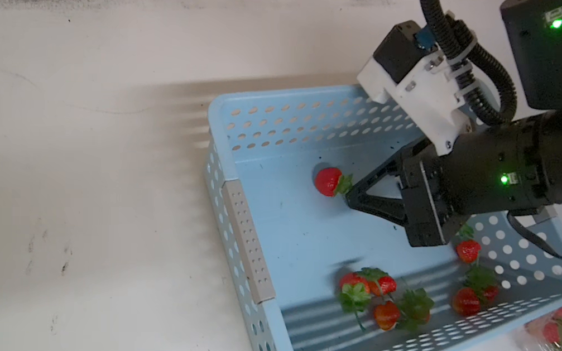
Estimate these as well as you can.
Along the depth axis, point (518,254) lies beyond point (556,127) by twelve centimetres.
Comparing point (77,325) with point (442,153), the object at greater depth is point (442,153).
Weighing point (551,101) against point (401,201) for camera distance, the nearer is point (551,101).
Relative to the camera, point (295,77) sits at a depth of forty-five centimetres.
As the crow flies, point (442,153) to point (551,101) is eight centimetres.
